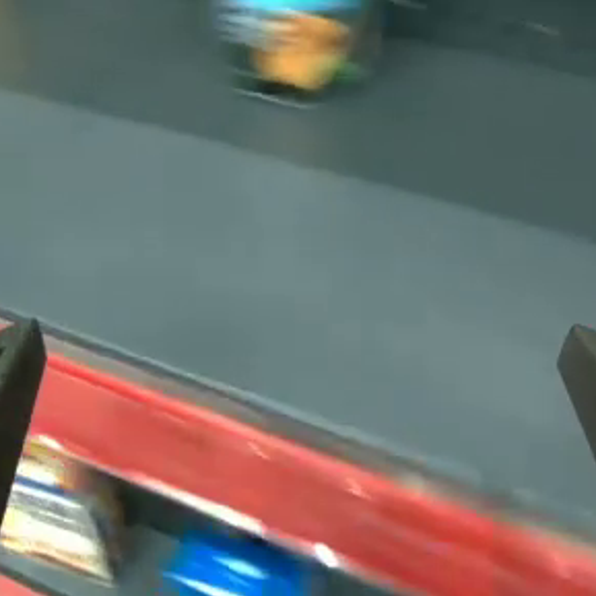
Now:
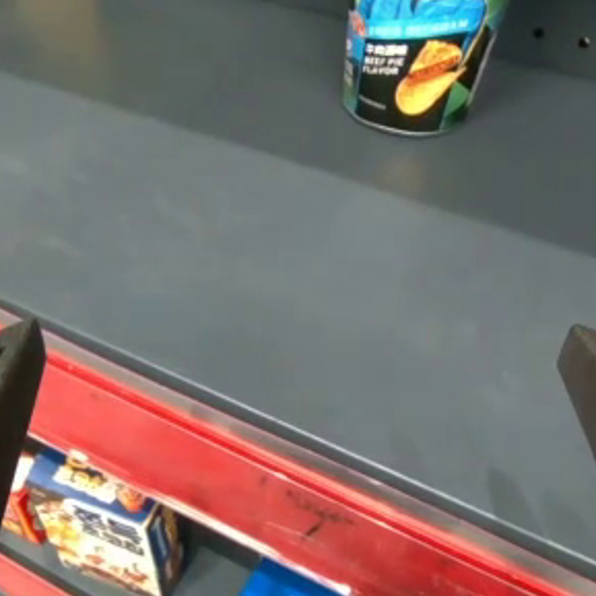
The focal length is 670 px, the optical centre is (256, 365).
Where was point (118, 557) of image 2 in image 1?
[65, 541]
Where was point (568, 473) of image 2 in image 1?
[437, 397]
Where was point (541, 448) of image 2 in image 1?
[413, 376]
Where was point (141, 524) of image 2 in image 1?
[85, 506]
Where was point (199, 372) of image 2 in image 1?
[92, 327]
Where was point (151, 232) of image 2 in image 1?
[49, 203]
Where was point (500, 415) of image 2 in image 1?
[376, 350]
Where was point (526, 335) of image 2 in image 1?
[403, 277]
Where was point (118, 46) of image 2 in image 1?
[22, 34]
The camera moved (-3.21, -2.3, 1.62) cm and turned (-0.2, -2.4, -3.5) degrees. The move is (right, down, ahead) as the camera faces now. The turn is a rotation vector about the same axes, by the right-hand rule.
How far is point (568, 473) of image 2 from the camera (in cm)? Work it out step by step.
In image 1: (437, 397)
Lens distortion: small
Corrected for the turn = (437, 397) rotated by (0.2, 2.4, 3.5) degrees = (465, 407)
Shift in x = 465 − 568 = -103 px
Pixels from centre = 465 − 256 = 209 px
Depth = (focal length × move right − pixels from centre × move ahead) / shift = (670 × (-3.21) − 209 × 1.62) / (-103) = (-2150.7 − 338.58) / (-103) = -2489.28 / (-103) = 24.2 cm
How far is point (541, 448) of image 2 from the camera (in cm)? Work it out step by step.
In image 1: (413, 376)
Lens distortion: small
Corrected for the turn = (413, 376) rotated by (0.2, 2.4, 3.5) degrees = (442, 384)
Shift in x = 442 − 541 = -99 px
Pixels from centre = 442 − 256 = 186 px
Depth = (focal length × move right − pixels from centre × move ahead) / shift = (670 × (-3.21) − 186 × 1.62) / (-99) = (-2150.7 − 301.32) / (-99) = -2452.02 / (-99) = 24.8 cm
